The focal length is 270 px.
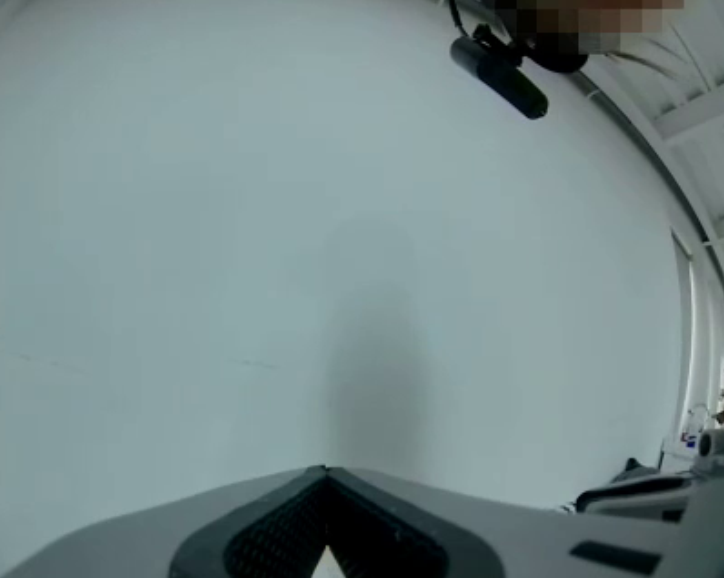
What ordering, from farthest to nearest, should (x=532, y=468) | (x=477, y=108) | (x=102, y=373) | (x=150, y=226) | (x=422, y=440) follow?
1. (x=477, y=108)
2. (x=532, y=468)
3. (x=422, y=440)
4. (x=150, y=226)
5. (x=102, y=373)

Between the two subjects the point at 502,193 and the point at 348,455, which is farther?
the point at 502,193

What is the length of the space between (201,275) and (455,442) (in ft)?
2.197

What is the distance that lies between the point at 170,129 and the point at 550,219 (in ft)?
3.583

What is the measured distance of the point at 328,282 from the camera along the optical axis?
0.552m

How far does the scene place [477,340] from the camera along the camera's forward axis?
2.110 ft

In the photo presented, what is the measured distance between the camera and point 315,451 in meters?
0.476

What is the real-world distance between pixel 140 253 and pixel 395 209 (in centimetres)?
55.1

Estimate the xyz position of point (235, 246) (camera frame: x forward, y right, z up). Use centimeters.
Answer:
(50.5, -24.4, 8.9)

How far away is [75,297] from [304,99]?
0.691 m

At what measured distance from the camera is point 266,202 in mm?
543

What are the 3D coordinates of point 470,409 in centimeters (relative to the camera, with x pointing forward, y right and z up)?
(60.4, 26.7, -28.2)

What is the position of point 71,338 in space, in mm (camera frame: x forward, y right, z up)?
(358, -563, -76)

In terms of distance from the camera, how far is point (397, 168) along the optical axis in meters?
0.666

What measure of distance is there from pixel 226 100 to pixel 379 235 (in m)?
0.493

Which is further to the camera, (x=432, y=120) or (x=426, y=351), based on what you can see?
(x=432, y=120)

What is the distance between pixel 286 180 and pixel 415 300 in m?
0.382

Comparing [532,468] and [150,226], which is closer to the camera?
[150,226]

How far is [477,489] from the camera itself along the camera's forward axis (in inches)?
22.71

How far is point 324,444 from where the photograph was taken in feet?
1.590

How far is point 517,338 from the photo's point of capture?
68.9cm

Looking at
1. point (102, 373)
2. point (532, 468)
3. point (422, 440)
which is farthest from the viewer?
point (532, 468)

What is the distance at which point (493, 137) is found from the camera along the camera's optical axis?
0.820 meters
